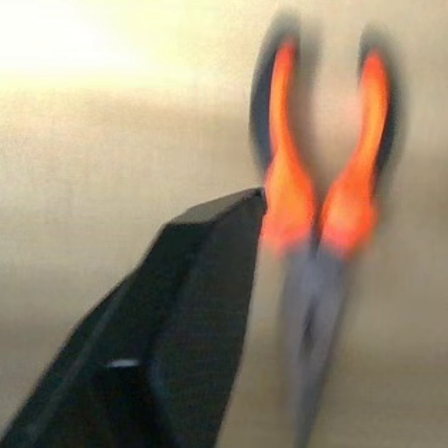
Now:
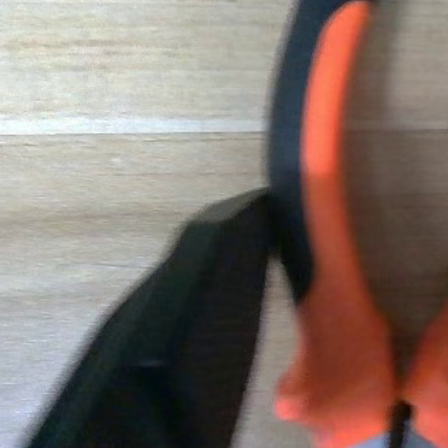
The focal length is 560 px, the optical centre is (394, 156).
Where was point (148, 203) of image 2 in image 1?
[213, 121]
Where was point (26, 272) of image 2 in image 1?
[147, 140]
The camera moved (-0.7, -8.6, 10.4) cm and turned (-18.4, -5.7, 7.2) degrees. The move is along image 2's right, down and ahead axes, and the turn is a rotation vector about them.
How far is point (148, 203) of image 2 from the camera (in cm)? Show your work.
Match in image 1: (213, 121)
Lens distortion: small
Without the rotation = (213, 121) rotated by (18.4, 5.7, -7.2) degrees = (248, -44)
Shift in y = -44 - 203 = -247 px
Pixels from centre = -44 - 156 = -200 px
Depth = (focal length · move down - pixels from centre · move ahead) / shift = (560 · (-8.6) - (-200) · 10.4) / (-247) = (-4816 - (-2080)) / (-247) = -2736 / (-247) = 11.1 cm
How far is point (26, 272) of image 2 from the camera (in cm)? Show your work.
Match in image 1: (147, 140)
Lens distortion: too large to triangulate
Depth ≈ 10.6 cm
